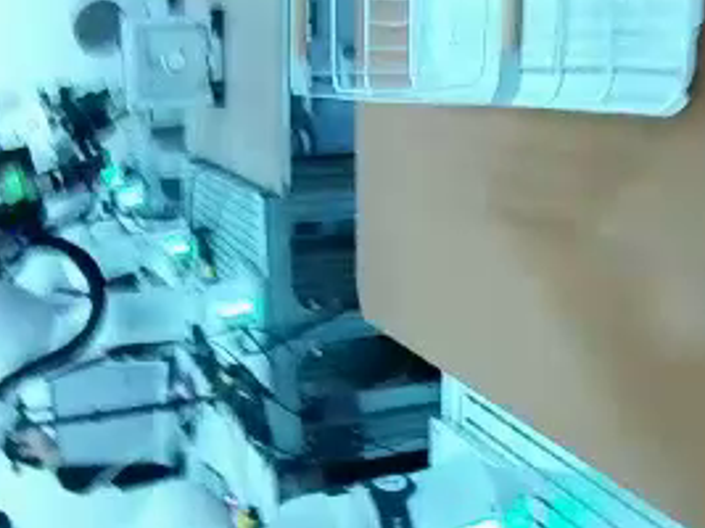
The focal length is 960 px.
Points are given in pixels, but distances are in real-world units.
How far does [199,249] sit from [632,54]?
2204 mm

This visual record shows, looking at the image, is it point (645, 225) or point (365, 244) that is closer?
point (645, 225)

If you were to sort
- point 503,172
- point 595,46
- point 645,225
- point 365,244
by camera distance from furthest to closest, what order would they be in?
point 365,244
point 503,172
point 645,225
point 595,46

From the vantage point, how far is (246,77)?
221.6 centimetres

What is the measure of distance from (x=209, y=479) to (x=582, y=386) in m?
2.27

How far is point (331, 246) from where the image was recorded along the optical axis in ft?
6.90

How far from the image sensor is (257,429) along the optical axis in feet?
7.34

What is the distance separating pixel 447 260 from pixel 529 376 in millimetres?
183

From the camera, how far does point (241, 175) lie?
229.1cm

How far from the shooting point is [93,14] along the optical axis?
13.160 feet

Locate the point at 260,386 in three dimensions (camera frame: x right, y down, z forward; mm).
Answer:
(-214, 277, 2171)

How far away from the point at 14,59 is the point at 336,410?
3305mm

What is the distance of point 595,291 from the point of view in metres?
0.70

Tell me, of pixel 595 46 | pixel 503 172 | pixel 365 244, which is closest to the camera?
pixel 595 46

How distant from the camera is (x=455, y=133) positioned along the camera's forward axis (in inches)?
35.72

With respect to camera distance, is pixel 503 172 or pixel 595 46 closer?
pixel 595 46

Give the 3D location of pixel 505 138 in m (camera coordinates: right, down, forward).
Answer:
(0.130, -0.109, 0.814)

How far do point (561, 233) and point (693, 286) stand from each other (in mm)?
167

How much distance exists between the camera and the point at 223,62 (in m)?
2.40

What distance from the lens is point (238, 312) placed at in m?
2.11

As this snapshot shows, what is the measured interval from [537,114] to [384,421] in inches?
63.68

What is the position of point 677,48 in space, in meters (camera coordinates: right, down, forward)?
(0.198, -0.137, 0.560)
